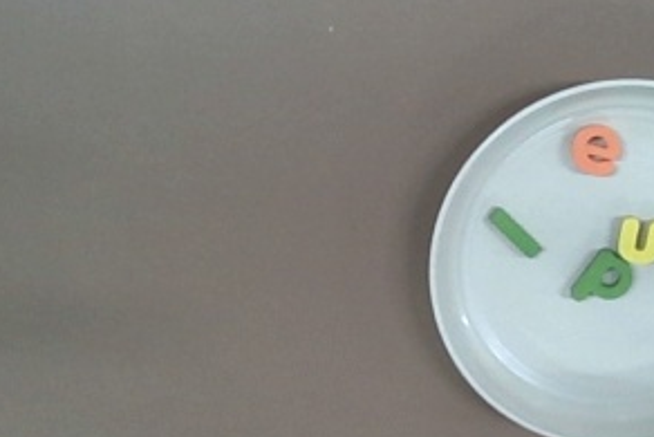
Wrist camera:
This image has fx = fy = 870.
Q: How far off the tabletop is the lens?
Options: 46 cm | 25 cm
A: 46 cm
